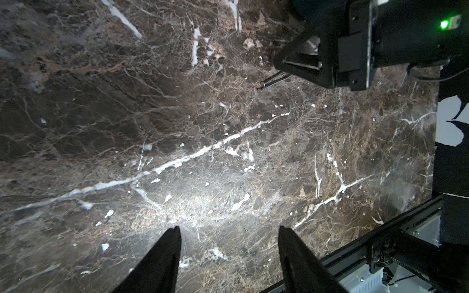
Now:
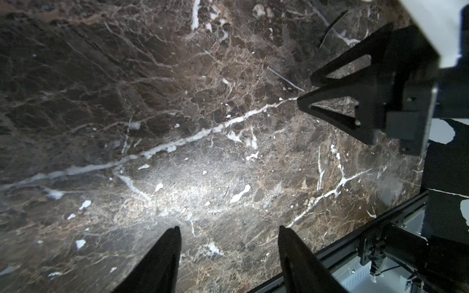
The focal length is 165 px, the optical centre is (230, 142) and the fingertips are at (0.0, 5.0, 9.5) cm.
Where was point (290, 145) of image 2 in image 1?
[285, 156]
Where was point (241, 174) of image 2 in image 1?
[240, 184]
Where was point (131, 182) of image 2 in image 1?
[145, 194]
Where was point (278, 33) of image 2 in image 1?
[267, 59]
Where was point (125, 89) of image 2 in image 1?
[140, 119]
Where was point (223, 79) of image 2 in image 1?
[220, 103]
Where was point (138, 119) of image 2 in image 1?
[150, 141]
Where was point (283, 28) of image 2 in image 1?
[272, 54]
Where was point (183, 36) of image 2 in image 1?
[185, 72]
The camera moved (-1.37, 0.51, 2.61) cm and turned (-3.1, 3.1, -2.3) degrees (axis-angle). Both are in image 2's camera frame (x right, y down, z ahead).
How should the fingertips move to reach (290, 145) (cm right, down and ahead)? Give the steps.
Match in image 1: (285, 156)
Lens distortion: small
Corrected for the turn = (285, 156) rotated by (3.1, -3.1, 2.3) degrees = (275, 149)
Parallax in x = 275 − 290 = -15 px
Pixels from centre = 275 − 230 = 45 px
Depth = (focal length × move right − pixels from centre × move ahead) / parallax = (165 × (-1.37) − 45 × 2.61) / (-15) = (-226.05 − 117.45) / (-15) = -343.5 / (-15) = 22.9 cm
Right of the camera = (x − centre x) × depth / focal length = (290 − 230) × 22.9 / 165 = 8.3 cm
Down from the camera = (y − centre y) × depth / focal length = (145 − 142) × 22.9 / 165 = 0.4 cm
From the fingertips = (right, down, depth) − fingertips = (8.3, 0.4, 22.9) − (0.0, 5.0, 9.5) = (8.3, -4.6, 13.4) cm
Between the fingers? no
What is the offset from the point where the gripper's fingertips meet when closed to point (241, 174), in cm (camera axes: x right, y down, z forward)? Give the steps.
Match in image 1: (240, 184)
Lens distortion: small
Corrected for the turn = (240, 184) rotated by (3.1, -3.1, 2.3) degrees = (230, 175)
Parallax in x = 230 − 241 = -11 px
Pixels from centre = 230 − 230 = 0 px
Depth = (focal length × move right − pixels from centre × move ahead) / parallax = (165 × (-1.37) − 0 × 2.61) / (-11) = (-226.05 − 0) / (-11) = -226.05 / (-11) = 20.6 cm
Right of the camera ≈ 1.3 cm
Down from the camera ≈ 3.7 cm
From the fingertips = (right, down, depth) − fingertips = (1.3, 3.7, 20.6) − (0.0, 5.0, 9.5) = (1.3, -1.3, 11.1) cm
Between the fingers? no
